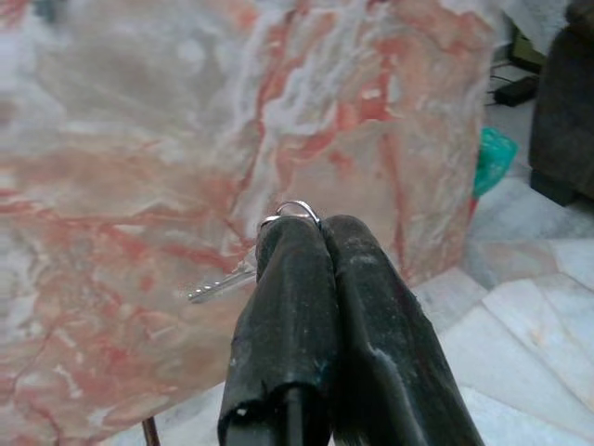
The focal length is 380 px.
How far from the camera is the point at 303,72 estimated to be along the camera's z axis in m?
0.382

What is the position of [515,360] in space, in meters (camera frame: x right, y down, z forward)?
(0.479, 0.317, 0.801)

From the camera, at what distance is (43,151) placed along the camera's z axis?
0.324m

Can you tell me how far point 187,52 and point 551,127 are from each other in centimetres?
99.6

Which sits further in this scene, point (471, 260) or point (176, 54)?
point (471, 260)

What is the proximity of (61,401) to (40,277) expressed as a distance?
21.7cm

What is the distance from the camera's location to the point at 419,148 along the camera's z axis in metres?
0.511

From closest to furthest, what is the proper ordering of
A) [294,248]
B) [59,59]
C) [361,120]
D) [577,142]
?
[294,248] < [59,59] < [361,120] < [577,142]

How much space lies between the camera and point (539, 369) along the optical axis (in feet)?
2.574

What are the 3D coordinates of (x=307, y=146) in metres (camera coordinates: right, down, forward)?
(0.014, -0.081, 0.432)

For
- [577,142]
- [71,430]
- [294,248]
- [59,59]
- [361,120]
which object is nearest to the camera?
[294,248]

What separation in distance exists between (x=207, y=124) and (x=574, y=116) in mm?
942

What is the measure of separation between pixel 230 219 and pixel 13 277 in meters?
0.227

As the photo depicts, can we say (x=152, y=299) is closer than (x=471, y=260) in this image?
Yes

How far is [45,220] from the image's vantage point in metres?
0.356

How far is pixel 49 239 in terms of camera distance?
368mm

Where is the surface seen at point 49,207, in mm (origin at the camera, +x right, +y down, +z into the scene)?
(-234, -8, 352)

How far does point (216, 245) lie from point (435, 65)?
0.344 meters

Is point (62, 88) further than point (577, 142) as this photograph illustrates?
No

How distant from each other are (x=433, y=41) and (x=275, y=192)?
255 mm

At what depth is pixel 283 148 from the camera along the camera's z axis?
420 millimetres

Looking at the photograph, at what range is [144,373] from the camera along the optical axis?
527 mm

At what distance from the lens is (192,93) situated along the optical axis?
0.348 metres
